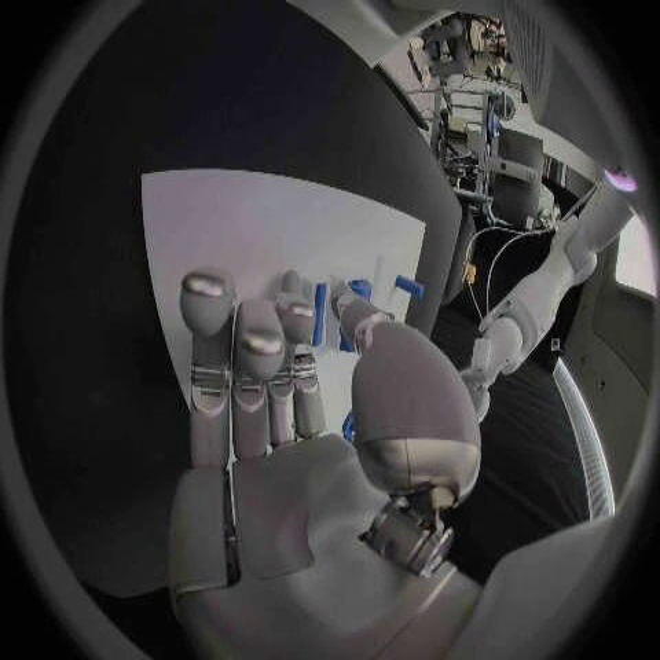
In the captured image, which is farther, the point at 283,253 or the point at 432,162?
the point at 432,162

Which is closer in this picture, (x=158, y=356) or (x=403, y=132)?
(x=158, y=356)

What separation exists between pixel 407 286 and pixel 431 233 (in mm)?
185

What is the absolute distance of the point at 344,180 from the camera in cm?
15.4

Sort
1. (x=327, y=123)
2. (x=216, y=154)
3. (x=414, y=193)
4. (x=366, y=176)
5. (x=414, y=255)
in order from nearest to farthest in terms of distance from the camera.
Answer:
(x=216, y=154) < (x=327, y=123) < (x=366, y=176) < (x=414, y=193) < (x=414, y=255)

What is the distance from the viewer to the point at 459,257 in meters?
1.234

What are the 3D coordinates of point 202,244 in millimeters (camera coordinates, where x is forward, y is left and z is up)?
(97, 76, 42)

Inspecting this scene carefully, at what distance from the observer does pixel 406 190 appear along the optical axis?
229mm

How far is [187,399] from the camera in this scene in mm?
118

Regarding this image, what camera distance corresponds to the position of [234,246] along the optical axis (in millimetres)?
112

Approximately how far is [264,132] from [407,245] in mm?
255

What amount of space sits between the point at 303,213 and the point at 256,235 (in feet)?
0.138

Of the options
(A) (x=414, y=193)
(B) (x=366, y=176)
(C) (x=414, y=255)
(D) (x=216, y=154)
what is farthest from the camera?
(C) (x=414, y=255)

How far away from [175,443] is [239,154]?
19.2cm

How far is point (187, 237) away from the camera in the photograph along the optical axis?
0.088m

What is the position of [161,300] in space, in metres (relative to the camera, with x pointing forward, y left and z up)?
(0.087, 0.101, 0.014)

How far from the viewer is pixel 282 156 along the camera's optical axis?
11.0 cm

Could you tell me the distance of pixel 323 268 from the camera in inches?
6.80

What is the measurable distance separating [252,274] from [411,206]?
0.861 feet

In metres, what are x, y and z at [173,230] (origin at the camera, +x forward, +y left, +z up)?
(0.081, 0.088, 0.046)

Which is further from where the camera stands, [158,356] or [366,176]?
[366,176]

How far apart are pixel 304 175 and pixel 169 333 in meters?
0.136

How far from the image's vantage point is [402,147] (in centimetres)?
19.1
